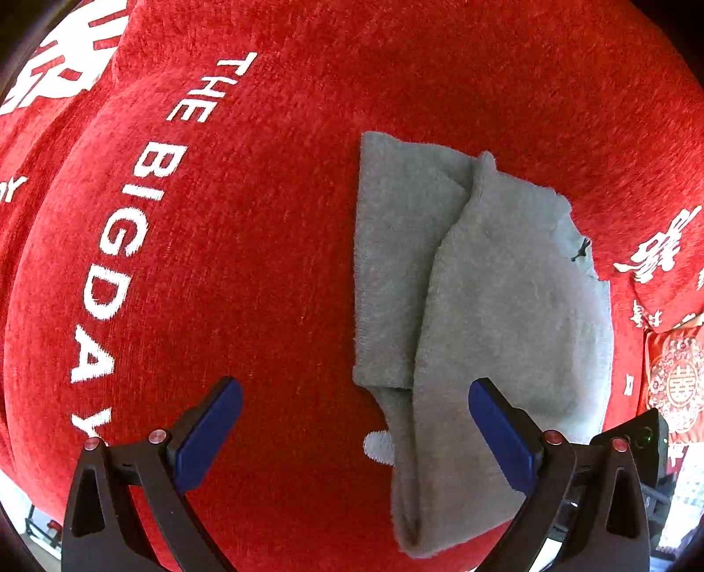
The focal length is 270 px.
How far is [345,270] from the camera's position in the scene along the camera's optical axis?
142 millimetres

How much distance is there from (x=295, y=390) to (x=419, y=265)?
0.093 metres

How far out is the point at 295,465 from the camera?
0.383 feet

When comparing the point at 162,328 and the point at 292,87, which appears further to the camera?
the point at 292,87

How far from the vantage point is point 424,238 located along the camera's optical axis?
0.150 metres

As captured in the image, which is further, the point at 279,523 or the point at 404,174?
the point at 404,174

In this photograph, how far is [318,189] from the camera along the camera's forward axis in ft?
0.470

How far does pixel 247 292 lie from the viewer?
122mm

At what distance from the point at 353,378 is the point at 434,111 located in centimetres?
19.4

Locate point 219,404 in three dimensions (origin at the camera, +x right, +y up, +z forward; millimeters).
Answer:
(-50, -40, 87)

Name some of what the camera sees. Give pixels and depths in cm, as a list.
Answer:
- blanket [264,264]: 12.7 cm

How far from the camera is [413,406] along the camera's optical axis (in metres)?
0.131

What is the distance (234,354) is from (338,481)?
0.088m

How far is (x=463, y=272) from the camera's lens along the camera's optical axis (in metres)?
0.145

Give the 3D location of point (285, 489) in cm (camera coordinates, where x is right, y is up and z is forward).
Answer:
(-3.6, -10.0, 11.3)

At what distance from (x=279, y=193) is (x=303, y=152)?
3.2 centimetres

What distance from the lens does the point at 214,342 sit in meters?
0.113
